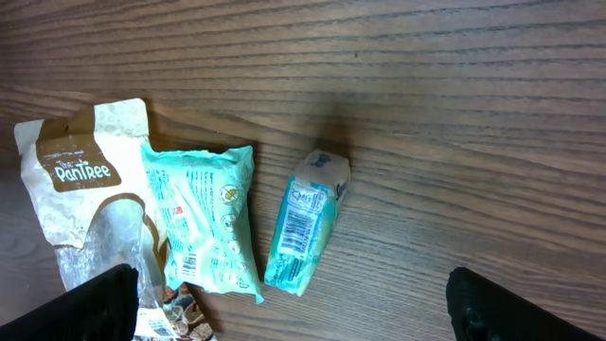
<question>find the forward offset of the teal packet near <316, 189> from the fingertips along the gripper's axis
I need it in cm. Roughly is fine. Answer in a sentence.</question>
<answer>The forward offset of the teal packet near <316, 189> from the gripper's fingertips along the gripper's axis is 6 centimeters.</answer>
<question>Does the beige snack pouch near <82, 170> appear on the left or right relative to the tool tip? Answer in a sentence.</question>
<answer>To bring the tool in line with the beige snack pouch near <82, 170>, nudge it left.</answer>
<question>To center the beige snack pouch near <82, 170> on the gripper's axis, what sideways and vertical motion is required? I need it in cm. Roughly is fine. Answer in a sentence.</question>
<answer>To center the beige snack pouch near <82, 170> on the tool axis, the gripper moves 18 centimeters left and 3 centimeters down.</answer>
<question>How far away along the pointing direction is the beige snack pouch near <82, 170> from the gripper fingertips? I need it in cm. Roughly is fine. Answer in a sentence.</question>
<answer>Moving straight along its axis, the tool tip reaches the level of the beige snack pouch near <82, 170> after 15 centimeters.</answer>
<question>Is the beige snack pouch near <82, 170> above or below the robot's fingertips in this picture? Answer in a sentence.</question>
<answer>The beige snack pouch near <82, 170> appears above the robot's fingertips in the picture.</answer>
